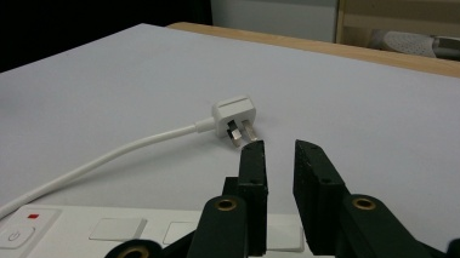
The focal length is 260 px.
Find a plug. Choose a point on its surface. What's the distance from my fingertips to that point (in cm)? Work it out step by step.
Where the fingertips would meet: pixel (277, 160), depth ≈ 11.2 cm
Plug: pixel (234, 109), depth ≈ 22.0 cm
Forward = object depth − fingertip depth = 22.0 − 11.2 = 10.8 cm
Right of the fingertips ≈ -2.7 cm
Down from the fingertips ≈ -3.6 cm
Total distance = √(forward² + right² + down²) = √(10.8² + (-2.7)² + (-3.6)²) = 11.7 cm
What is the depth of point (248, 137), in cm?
23.7
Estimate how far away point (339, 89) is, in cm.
29.1
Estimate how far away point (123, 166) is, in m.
0.225
